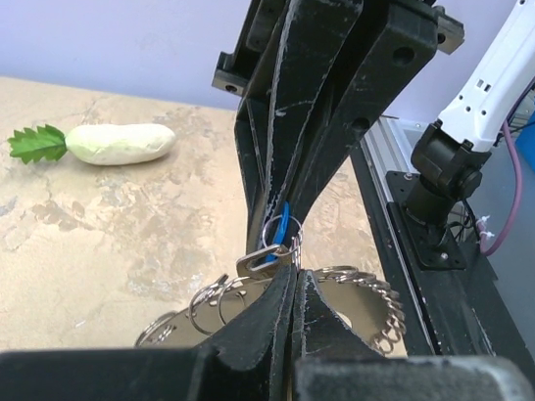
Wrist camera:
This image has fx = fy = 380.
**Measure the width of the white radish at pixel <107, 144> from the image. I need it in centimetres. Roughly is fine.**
5 cm or so.

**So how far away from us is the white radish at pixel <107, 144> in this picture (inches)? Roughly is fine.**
The depth is 19 in.

